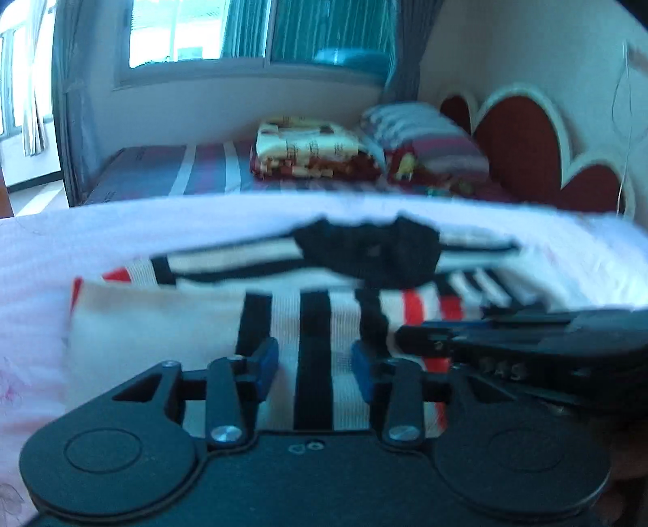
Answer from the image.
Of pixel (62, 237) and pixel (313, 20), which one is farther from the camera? Pixel (313, 20)
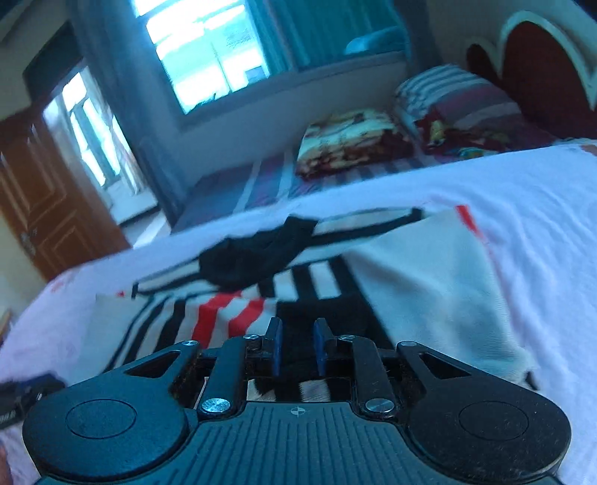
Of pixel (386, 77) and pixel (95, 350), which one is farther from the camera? Pixel (386, 77)
